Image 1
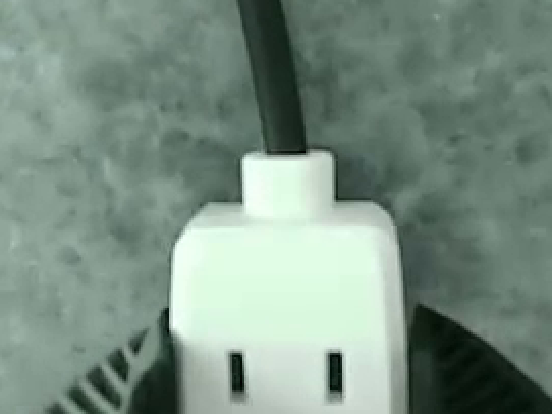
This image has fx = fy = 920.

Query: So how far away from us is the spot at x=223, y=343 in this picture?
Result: 0.108 m.
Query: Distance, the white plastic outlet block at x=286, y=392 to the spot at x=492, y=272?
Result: 0.035 m.
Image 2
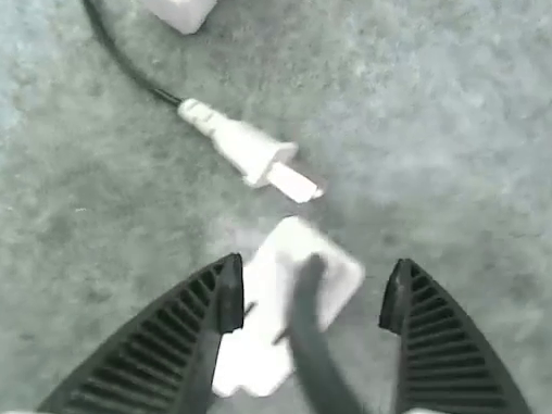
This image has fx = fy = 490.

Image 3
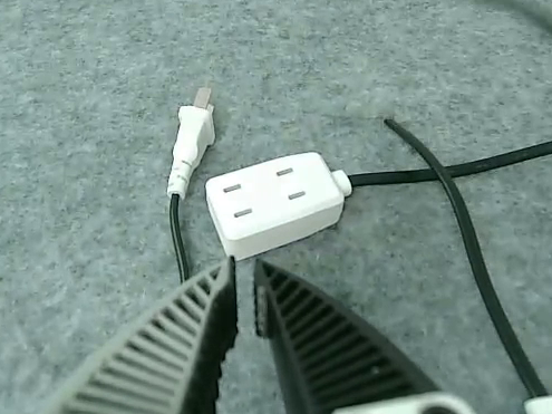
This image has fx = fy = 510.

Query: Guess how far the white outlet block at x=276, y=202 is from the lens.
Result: 0.167 m.
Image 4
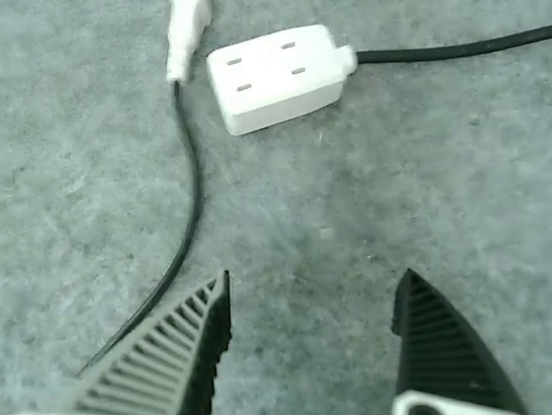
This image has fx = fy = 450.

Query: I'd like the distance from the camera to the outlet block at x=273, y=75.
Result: 0.154 m.
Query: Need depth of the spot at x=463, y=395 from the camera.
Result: 0.091 m.
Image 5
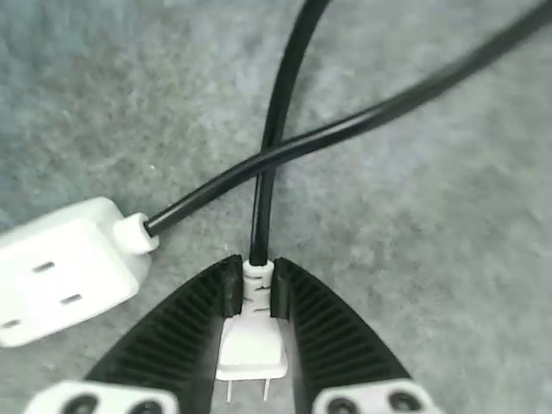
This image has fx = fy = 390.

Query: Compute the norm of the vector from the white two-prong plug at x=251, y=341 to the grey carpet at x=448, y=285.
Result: 0.074 m.
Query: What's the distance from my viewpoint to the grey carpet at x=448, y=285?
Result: 0.144 m.
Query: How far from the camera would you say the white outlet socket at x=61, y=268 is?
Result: 0.114 m.
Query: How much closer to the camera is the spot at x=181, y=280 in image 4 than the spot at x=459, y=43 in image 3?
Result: 0.091 m.
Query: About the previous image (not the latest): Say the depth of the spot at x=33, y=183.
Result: 0.162 m.
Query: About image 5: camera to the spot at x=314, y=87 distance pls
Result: 0.113 m.
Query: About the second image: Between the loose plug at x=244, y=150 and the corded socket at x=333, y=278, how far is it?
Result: 0.052 m.
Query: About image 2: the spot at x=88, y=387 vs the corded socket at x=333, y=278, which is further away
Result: The corded socket at x=333, y=278.
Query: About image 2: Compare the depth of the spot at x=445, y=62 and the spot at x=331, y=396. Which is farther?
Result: The spot at x=445, y=62.
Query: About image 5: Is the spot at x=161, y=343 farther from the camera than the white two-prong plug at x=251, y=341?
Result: No.
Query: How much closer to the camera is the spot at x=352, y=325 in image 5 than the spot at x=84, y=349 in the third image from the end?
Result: 0.070 m.
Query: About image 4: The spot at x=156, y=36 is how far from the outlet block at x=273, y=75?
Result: 0.061 m.
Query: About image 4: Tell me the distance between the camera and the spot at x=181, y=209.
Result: 0.160 m.
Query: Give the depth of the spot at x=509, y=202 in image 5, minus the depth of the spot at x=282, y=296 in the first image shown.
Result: 0.023 m.
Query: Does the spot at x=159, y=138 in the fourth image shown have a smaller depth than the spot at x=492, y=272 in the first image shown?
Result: No.
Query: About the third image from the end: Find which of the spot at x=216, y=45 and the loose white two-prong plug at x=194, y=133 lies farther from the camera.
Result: The spot at x=216, y=45.
